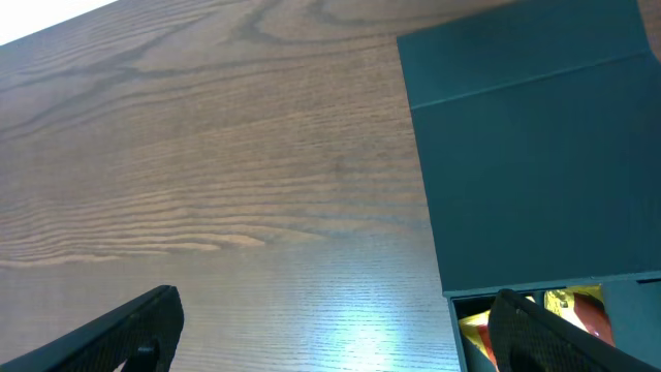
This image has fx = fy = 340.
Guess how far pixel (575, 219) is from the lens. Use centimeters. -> Approximately 23.8 cm
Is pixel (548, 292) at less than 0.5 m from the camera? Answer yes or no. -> Yes
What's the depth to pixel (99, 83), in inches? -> Approximately 18.3 in
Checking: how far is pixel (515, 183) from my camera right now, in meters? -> Approximately 0.264 m
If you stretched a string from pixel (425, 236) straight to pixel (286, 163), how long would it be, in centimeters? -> Approximately 16.6 cm
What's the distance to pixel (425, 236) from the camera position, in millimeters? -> Approximately 329 mm
